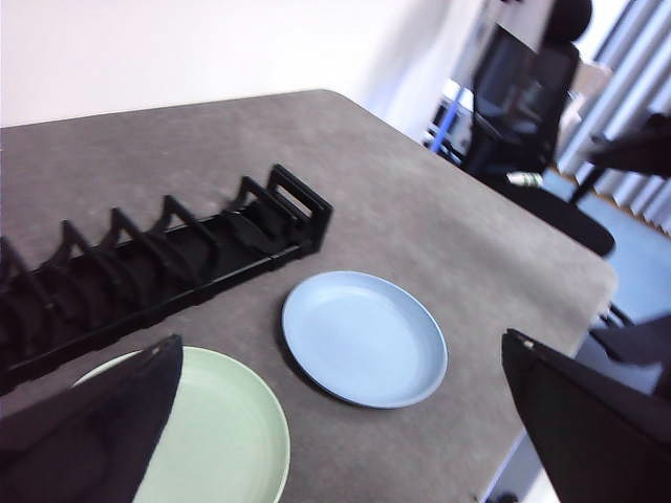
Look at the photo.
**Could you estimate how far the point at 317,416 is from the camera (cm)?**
It's about 47.8 cm away.

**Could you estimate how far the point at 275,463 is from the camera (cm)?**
It's about 41.3 cm away.

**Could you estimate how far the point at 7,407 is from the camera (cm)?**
It's about 40.3 cm away.

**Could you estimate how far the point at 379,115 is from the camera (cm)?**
It's about 145.0 cm away.

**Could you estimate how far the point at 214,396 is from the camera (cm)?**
It's about 45.5 cm away.

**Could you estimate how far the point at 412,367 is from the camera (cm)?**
It's about 56.0 cm away.

